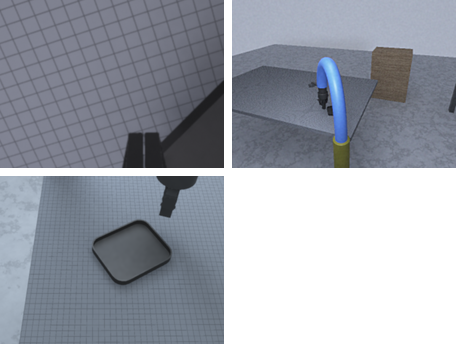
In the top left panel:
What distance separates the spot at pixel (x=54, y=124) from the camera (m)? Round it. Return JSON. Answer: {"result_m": 0.20}
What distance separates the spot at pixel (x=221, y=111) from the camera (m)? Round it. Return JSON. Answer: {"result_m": 0.18}
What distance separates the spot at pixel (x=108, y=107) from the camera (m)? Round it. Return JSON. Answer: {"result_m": 0.19}
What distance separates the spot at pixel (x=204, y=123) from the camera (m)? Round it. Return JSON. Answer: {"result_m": 0.19}
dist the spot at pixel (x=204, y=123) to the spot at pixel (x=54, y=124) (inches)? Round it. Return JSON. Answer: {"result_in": 4}
